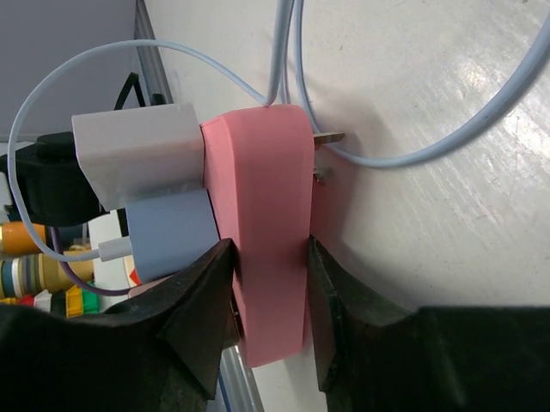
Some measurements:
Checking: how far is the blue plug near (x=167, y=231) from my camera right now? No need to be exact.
0.17 m.

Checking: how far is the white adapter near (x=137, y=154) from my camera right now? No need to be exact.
0.15 m.

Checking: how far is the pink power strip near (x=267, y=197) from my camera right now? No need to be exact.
0.12 m.

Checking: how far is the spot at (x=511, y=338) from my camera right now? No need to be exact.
0.03 m.

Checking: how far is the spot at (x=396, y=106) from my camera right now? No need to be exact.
0.11 m.

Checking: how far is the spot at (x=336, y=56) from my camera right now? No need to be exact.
0.14 m.

